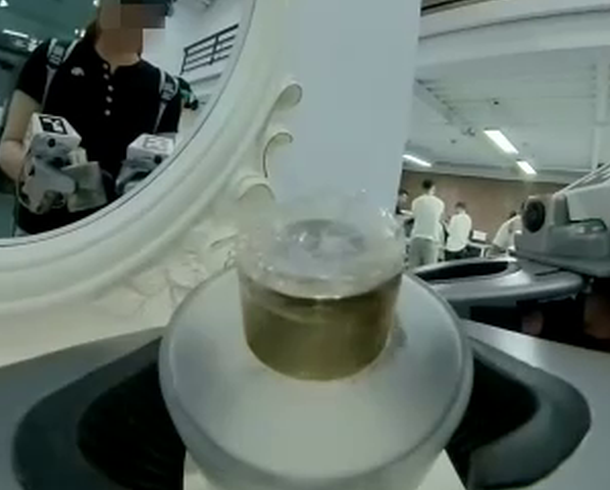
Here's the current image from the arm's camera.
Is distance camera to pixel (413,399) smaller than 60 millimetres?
No
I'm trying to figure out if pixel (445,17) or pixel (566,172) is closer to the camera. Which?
pixel (445,17)
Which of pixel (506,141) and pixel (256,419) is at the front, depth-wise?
pixel (256,419)
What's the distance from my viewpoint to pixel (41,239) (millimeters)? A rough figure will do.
220
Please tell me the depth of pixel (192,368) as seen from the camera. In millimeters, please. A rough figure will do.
87
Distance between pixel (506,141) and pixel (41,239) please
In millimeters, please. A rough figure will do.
4980
